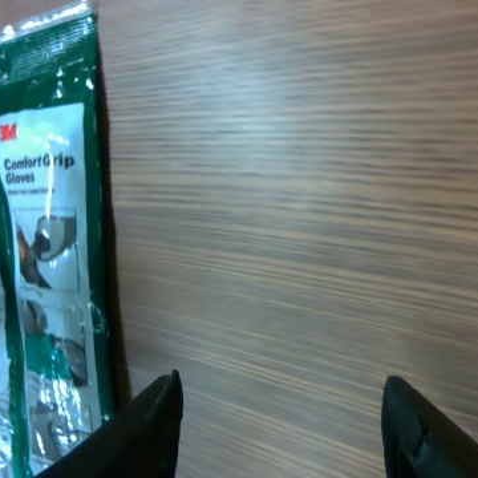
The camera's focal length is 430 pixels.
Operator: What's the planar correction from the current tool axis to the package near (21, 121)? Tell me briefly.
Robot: It's 5.3 in left and 1.4 in up.
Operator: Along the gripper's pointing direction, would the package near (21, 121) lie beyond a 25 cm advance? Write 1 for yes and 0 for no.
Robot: 0
